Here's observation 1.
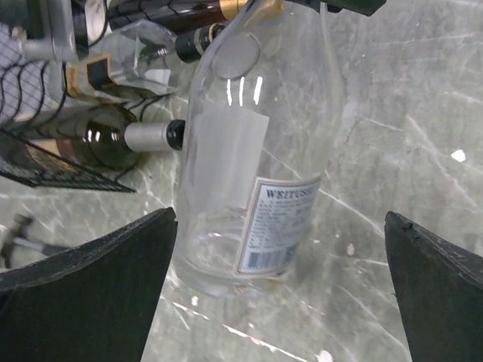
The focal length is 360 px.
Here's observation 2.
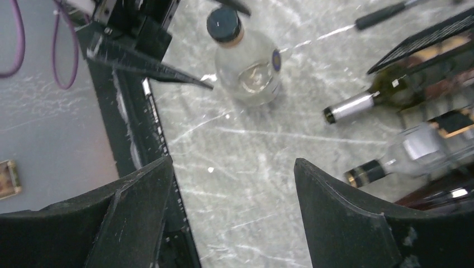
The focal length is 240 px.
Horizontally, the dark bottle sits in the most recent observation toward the right.
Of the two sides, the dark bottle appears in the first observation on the left.
